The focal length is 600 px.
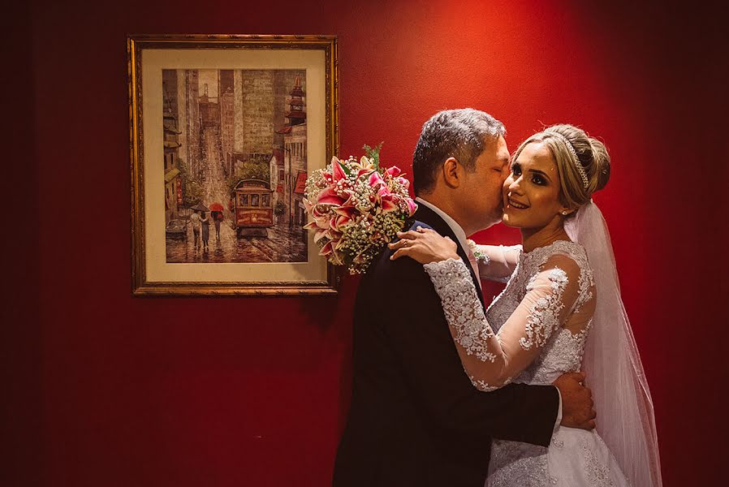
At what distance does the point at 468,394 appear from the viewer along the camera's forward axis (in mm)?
1912

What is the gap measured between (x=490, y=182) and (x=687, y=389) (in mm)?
1494

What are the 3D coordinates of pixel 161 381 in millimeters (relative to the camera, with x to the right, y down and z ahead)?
(-917, 627, 2727)

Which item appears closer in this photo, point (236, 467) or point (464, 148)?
point (464, 148)

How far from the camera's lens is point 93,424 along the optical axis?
8.94ft

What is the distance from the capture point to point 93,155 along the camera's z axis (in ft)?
8.74

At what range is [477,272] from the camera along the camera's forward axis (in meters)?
2.49

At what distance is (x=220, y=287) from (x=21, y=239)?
90cm

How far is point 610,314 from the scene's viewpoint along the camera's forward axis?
7.14ft

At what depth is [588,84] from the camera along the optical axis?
268 centimetres

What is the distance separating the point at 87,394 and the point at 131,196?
92 cm

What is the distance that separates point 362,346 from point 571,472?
832 millimetres

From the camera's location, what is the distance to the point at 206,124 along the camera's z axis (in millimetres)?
2629

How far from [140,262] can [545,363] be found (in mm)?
1744

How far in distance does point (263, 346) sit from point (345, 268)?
52cm

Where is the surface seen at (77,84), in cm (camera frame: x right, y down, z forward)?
(-126, -70, 264)

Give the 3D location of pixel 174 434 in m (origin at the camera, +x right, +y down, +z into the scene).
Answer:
(-0.86, 0.87, 2.74)

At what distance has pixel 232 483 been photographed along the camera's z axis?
2.74 meters

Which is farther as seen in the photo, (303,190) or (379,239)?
(303,190)

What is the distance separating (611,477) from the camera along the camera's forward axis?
6.90 ft

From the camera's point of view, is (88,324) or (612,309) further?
(88,324)
